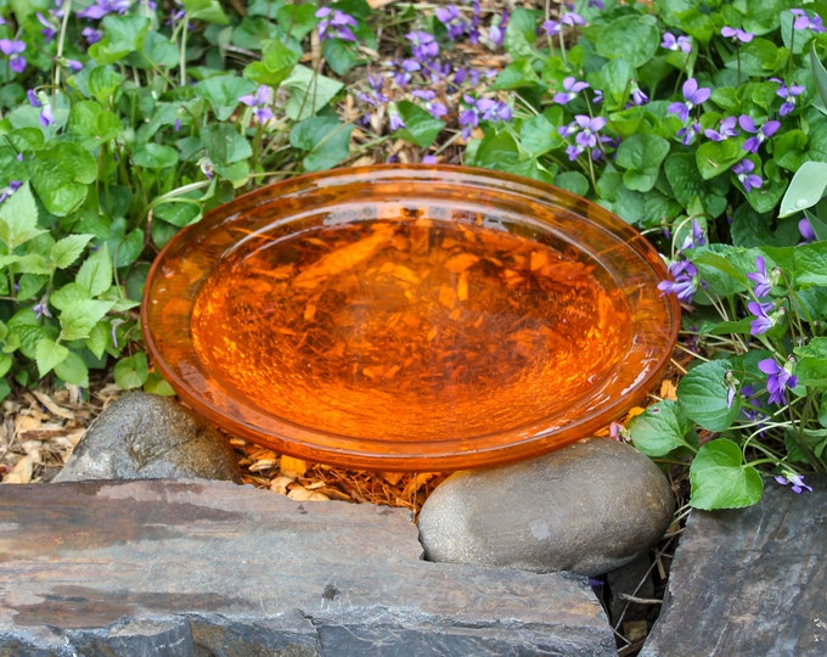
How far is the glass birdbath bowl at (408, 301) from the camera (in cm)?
170.9
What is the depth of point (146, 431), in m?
1.675
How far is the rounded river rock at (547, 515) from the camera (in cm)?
160.1
